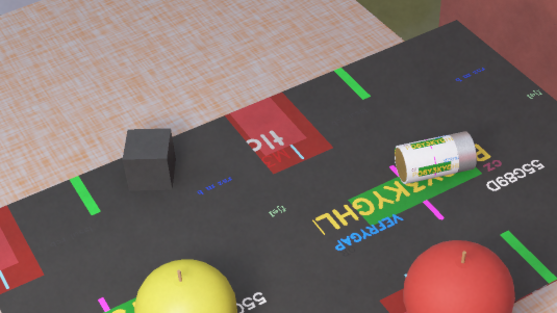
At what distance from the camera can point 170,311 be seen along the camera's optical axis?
2.215 feet

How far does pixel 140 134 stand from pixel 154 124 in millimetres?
69

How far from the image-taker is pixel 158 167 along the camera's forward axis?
0.828 meters

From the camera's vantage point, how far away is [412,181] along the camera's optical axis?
2.717 ft

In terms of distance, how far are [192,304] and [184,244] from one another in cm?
12.9

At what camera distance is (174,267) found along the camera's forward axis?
698 mm

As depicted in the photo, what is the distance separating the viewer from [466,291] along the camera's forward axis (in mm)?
671

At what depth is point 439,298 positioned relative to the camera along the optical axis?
674mm

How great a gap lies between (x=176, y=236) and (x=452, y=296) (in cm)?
24.6

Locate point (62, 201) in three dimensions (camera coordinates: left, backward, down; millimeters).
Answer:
(185, -843, 38)

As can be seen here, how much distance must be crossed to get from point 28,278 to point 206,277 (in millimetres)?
174

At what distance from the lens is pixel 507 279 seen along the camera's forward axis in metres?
0.687

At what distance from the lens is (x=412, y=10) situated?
250.6 cm

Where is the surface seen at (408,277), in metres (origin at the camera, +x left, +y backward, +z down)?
(-0.093, -0.703, 0.086)

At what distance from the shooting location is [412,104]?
0.913 meters

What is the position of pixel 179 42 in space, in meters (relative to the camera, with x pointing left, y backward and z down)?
(0.100, -1.000, -0.115)
